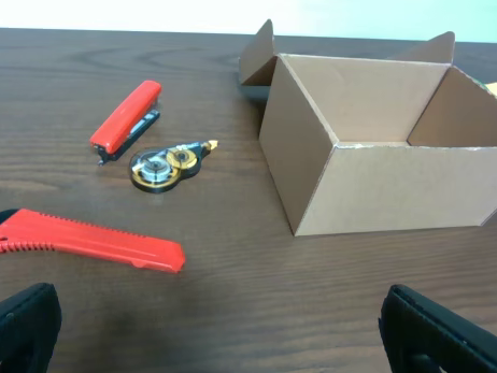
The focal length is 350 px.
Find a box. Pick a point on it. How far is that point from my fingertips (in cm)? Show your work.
Where the fingertips would meet: at (214, 303), depth ≈ 9.5 cm
Box: at (400, 152), depth ≈ 23.8 cm
Forward = object depth − fingertip depth = 23.8 − 9.5 = 14.3 cm
Right of the fingertips ≈ 12.6 cm
Down from the fingertips ≈ -5.3 cm
Total distance = √(forward² + right² + down²) = √(14.3² + 12.6² + (-5.3)²) = 19.8 cm
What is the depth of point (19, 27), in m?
0.524
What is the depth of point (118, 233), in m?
0.262
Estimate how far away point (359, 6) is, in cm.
62.0
